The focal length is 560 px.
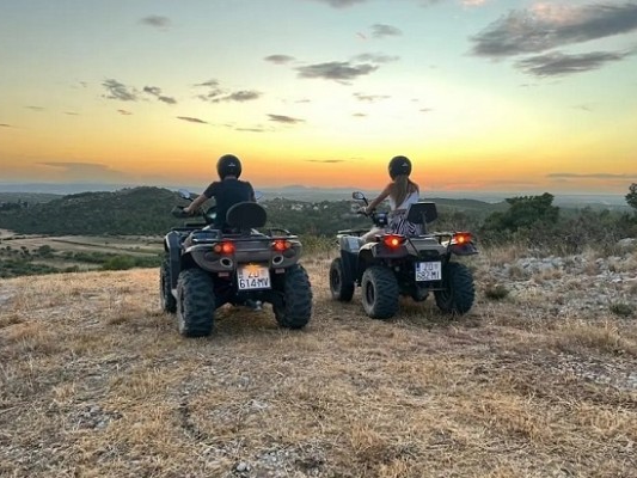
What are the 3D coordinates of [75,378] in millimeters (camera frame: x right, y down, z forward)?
(-2020, 1160, 4658)

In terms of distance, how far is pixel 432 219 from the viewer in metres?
7.04

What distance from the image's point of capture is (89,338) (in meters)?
5.95

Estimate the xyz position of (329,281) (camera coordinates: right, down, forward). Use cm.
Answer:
(19, 73, 963)

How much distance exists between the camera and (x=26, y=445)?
336 centimetres

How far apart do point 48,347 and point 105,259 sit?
52.6 ft

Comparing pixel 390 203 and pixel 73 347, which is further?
pixel 390 203

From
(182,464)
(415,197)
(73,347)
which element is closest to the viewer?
(182,464)

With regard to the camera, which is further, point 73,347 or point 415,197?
point 415,197

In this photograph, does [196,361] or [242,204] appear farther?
[242,204]

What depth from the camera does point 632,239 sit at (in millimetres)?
12222

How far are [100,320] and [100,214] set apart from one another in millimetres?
36722

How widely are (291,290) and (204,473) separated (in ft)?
10.7

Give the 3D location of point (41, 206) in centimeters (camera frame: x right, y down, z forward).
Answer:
(-2313, -274, 4670)

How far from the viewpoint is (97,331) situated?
20.8 ft

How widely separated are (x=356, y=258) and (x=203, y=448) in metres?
4.95

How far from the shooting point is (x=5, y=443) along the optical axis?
339 centimetres

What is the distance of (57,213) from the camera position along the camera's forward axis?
43332 millimetres

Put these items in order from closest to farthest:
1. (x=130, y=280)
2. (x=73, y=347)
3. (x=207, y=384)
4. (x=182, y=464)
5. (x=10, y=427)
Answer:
(x=182, y=464) < (x=10, y=427) < (x=207, y=384) < (x=73, y=347) < (x=130, y=280)

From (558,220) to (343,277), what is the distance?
12242 mm

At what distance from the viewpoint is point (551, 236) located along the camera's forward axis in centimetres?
1306

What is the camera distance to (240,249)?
6.00 m

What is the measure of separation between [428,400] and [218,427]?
4.83ft
